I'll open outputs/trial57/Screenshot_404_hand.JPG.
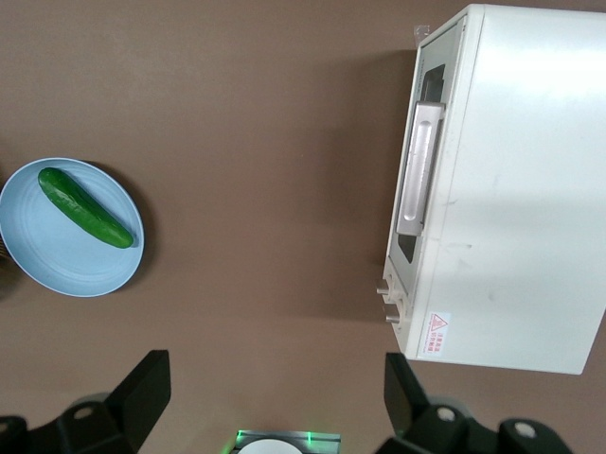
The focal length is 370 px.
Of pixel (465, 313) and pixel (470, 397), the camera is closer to pixel (465, 313).
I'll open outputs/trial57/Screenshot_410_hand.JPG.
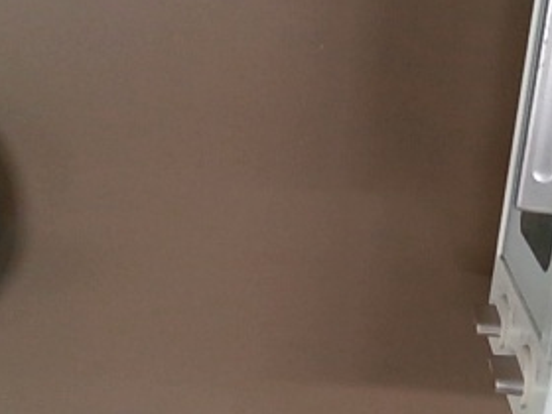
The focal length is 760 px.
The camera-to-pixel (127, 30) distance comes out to 21.7 inches.
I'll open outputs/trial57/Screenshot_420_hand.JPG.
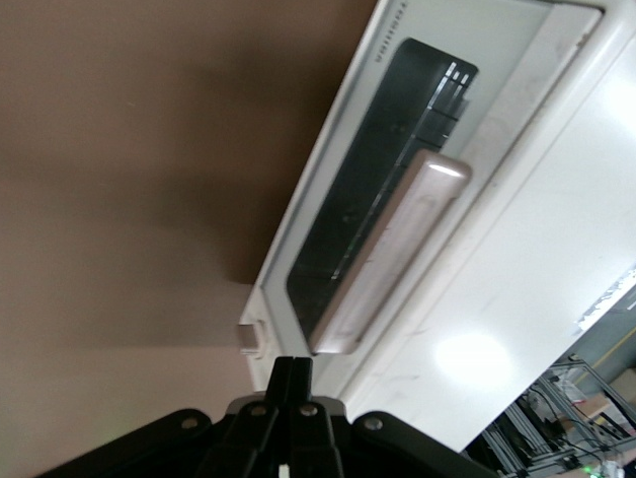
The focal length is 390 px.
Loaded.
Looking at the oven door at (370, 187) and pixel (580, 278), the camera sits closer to pixel (580, 278).
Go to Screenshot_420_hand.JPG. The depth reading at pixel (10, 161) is 11.1 inches.
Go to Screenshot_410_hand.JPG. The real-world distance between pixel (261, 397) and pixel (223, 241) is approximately 5.5 inches.
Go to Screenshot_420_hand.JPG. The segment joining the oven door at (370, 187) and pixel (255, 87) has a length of 4.8 inches.
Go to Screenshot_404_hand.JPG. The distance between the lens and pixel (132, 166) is 21.7 inches.
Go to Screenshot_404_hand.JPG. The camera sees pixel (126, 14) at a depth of 19.4 inches.
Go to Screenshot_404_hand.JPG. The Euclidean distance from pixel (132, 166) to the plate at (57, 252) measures 7.7 inches.
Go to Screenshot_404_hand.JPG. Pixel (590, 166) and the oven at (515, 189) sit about 2.7 inches from each other.
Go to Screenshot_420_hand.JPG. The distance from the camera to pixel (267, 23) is 11.2 inches.
